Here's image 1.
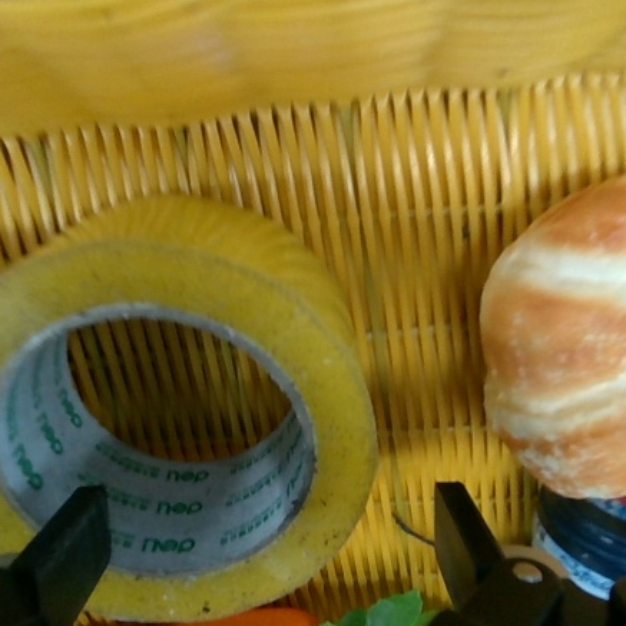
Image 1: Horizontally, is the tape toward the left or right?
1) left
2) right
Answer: 1)
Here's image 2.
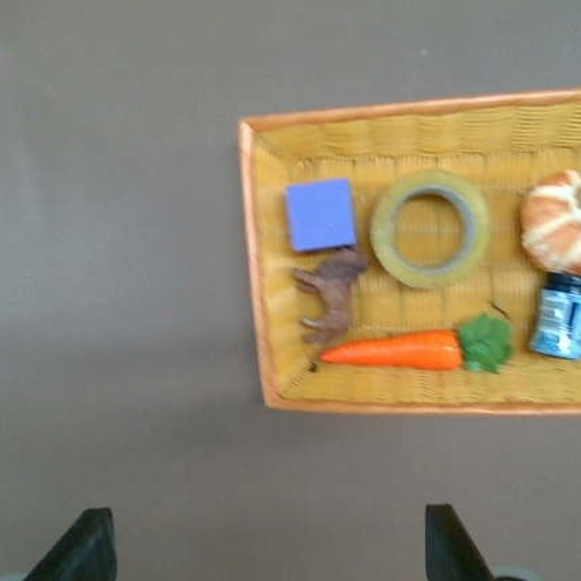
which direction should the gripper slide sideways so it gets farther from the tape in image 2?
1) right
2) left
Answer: 2)
